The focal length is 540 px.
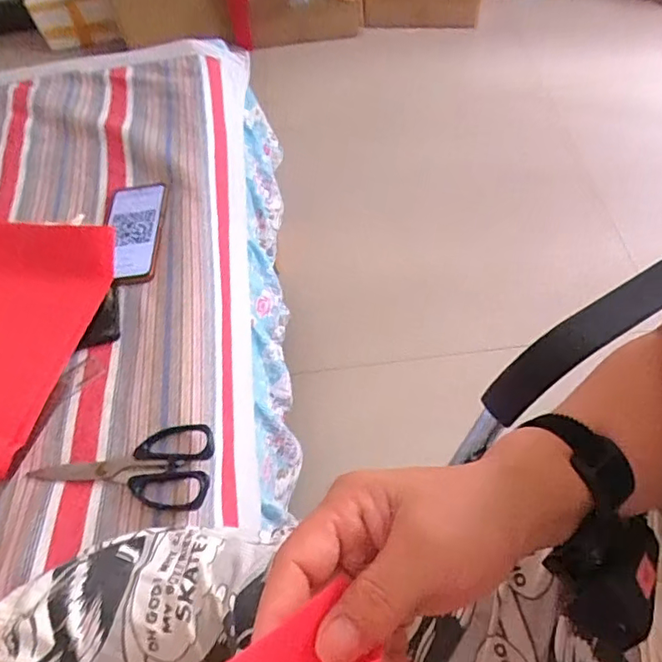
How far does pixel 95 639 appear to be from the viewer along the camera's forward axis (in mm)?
393

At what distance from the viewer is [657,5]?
4.297 feet

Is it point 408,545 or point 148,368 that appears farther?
point 148,368

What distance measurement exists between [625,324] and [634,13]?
50.90 inches

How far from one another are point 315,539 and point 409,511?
3.9 centimetres

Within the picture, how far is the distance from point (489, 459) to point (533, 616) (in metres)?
0.180

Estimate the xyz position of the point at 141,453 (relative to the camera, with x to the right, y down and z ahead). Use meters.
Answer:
(-0.190, 0.122, 0.536)

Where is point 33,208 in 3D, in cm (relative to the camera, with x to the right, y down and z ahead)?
(-43.2, -17.9, 78.0)

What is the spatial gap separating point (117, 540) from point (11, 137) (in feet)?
2.336

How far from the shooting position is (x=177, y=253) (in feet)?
2.282

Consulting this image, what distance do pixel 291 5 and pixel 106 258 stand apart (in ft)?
6.786

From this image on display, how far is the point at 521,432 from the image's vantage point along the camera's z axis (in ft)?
0.881

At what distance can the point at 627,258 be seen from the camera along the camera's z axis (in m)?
1.572

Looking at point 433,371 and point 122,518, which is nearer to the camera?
point 122,518

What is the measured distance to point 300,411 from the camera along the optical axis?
1.211 metres

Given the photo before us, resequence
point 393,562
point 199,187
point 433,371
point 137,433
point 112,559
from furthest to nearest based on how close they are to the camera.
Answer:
point 433,371, point 199,187, point 137,433, point 112,559, point 393,562

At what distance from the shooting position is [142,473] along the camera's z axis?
52.5cm

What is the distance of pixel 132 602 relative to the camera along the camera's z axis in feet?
1.316

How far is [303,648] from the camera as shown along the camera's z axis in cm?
19.3

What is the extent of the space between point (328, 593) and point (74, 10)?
8.473 ft

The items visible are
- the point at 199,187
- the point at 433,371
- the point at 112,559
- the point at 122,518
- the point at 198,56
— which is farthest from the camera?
the point at 433,371

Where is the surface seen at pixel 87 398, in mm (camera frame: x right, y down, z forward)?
(-266, 74, 587)

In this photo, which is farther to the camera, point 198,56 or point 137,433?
point 198,56
